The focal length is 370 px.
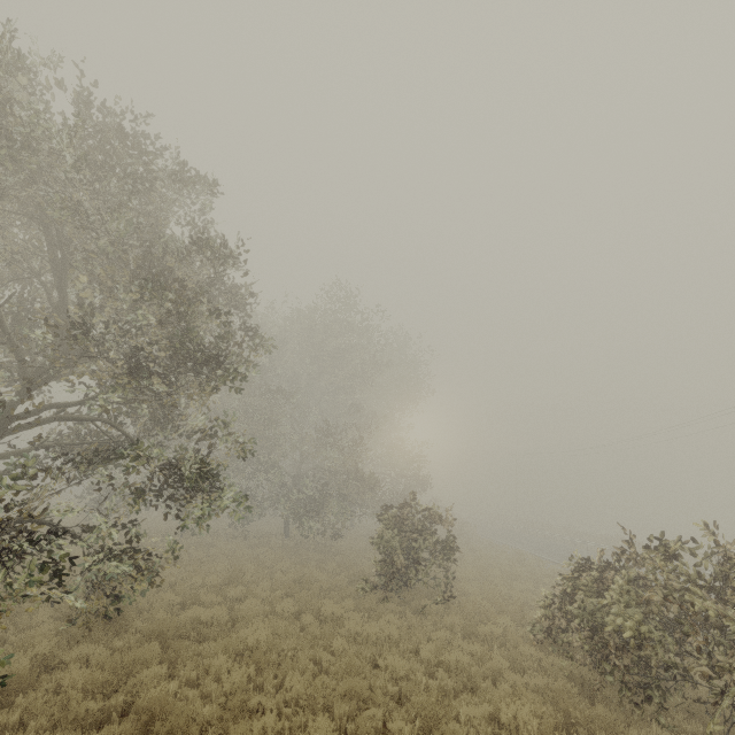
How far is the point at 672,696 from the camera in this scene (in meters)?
7.50

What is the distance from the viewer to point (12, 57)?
6441mm

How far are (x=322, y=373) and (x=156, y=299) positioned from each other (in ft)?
62.0

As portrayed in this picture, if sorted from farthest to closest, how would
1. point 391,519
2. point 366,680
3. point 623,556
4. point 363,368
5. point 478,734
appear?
point 363,368 > point 391,519 > point 623,556 > point 366,680 > point 478,734

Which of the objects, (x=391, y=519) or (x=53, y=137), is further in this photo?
(x=391, y=519)

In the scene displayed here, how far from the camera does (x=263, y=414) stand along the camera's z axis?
20.3 metres

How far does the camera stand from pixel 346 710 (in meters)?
6.39

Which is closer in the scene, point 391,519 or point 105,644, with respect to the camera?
point 105,644

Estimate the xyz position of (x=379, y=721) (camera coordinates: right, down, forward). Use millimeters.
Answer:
(204, 5995, 6219)

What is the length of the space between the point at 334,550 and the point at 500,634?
44.5 feet

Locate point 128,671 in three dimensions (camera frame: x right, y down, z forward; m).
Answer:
(-4.50, 5.71, 6.91)

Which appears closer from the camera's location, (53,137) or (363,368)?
(53,137)

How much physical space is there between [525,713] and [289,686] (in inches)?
168

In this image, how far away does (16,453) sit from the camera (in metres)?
8.20

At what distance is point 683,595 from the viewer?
6.93 m

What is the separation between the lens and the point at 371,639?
9156mm

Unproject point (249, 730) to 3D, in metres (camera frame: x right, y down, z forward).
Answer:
(-1.80, 5.54, 5.61)

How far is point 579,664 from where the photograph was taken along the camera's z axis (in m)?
8.36

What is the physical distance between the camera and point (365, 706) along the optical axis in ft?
21.7

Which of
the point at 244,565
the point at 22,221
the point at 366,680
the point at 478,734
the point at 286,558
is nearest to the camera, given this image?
the point at 478,734

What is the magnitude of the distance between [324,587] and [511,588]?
8573mm

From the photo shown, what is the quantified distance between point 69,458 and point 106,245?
15.4 ft

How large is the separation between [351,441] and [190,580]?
1087 centimetres
